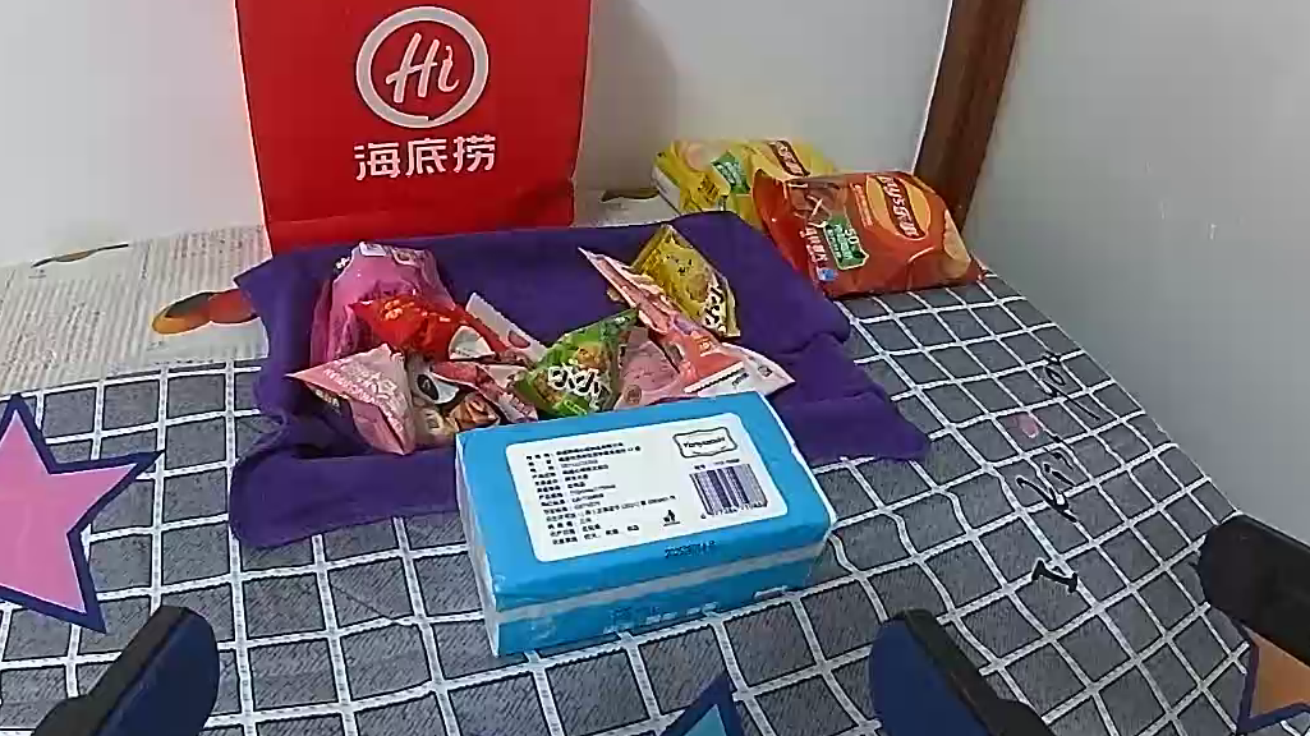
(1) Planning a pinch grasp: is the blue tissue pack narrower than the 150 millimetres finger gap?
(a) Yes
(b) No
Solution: (a)
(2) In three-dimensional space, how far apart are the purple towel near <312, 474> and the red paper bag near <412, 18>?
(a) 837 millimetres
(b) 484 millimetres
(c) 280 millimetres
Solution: (c)
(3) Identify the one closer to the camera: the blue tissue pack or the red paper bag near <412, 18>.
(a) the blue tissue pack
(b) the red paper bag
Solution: (a)
